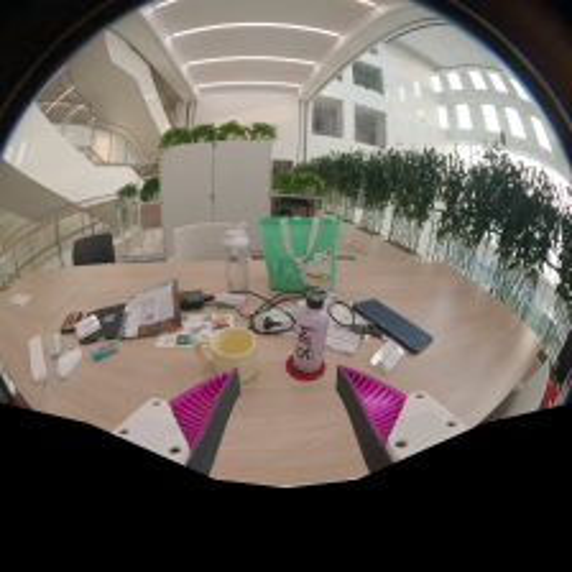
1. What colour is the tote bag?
The tote bag is green.
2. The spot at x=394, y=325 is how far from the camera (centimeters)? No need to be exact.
60cm
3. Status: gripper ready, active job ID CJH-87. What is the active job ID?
The active job ID is CJH-87.
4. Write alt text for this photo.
A robot gripper faces a cluttered wooden table in a bright atrium with plants.
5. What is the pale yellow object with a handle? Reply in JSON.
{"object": "mug"}
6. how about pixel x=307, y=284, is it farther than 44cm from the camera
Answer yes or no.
yes
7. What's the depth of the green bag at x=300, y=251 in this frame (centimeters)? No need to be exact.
73cm
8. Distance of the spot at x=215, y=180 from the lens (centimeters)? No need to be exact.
258cm
